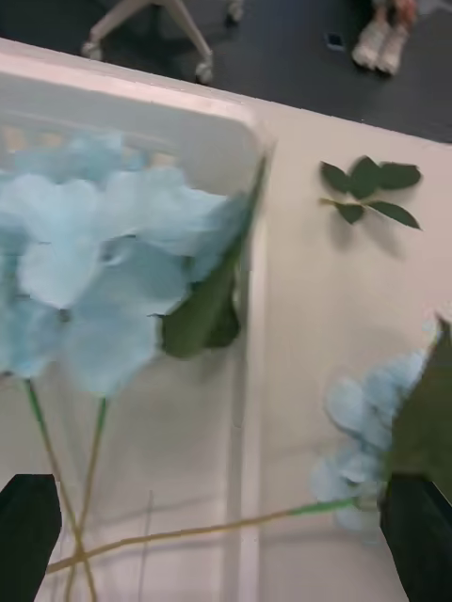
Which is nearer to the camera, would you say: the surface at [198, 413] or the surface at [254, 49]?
surface at [198, 413]

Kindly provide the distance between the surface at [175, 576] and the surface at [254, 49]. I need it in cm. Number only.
172.9

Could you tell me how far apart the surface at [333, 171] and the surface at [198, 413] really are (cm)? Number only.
27.6

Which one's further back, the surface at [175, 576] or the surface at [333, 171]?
surface at [333, 171]

